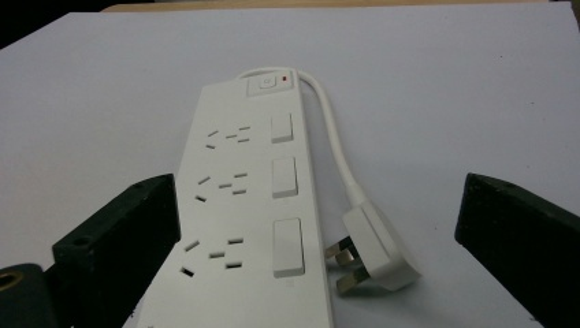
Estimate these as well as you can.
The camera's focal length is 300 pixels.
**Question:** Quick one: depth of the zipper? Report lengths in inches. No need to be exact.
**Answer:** no zipper in this image

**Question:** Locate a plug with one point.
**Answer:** x=372, y=246

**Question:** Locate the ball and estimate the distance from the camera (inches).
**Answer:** not in frame

